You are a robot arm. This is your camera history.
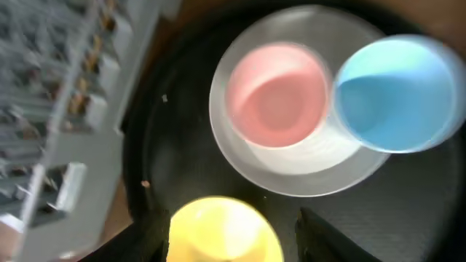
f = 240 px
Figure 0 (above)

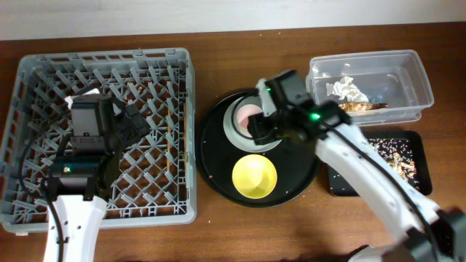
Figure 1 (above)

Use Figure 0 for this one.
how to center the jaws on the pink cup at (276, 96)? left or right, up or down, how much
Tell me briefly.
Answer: Slide 46 millimetres to the right and 1 millimetre up.
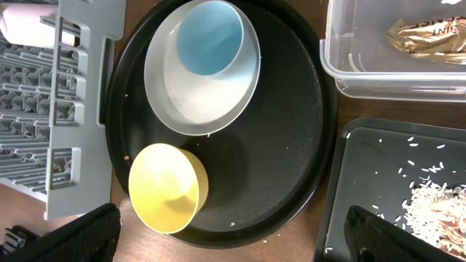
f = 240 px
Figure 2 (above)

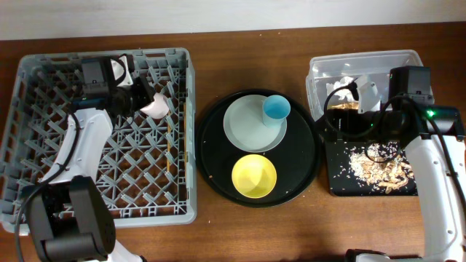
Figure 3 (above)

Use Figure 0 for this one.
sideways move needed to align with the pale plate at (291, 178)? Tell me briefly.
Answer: That's 63 millimetres to the right.
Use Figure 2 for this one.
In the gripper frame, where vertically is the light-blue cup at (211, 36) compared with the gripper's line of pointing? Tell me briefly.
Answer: Moving 56 millimetres up aligns it.
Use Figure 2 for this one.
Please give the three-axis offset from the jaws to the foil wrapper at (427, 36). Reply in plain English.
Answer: Roughly 182 millimetres to the right, 60 millimetres up and 165 millimetres forward.
